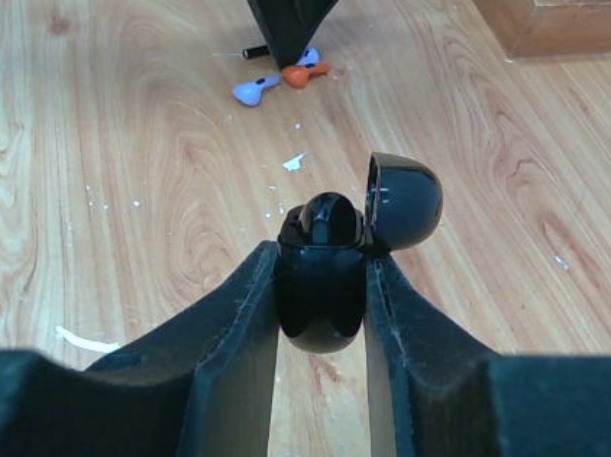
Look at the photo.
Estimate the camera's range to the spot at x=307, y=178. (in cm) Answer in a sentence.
The spot at x=307, y=178 appears at a camera distance of 31.4 centimetres.
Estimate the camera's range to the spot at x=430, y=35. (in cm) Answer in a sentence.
The spot at x=430, y=35 appears at a camera distance of 39.6 centimetres.
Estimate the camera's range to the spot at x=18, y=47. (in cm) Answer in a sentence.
The spot at x=18, y=47 appears at a camera distance of 33.8 centimetres.
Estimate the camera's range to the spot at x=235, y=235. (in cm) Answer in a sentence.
The spot at x=235, y=235 appears at a camera distance of 29.1 centimetres.
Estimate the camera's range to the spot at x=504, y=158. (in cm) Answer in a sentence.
The spot at x=504, y=158 appears at a camera distance of 34.2 centimetres.
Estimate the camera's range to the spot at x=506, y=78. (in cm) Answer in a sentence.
The spot at x=506, y=78 appears at a camera distance of 38.2 centimetres.
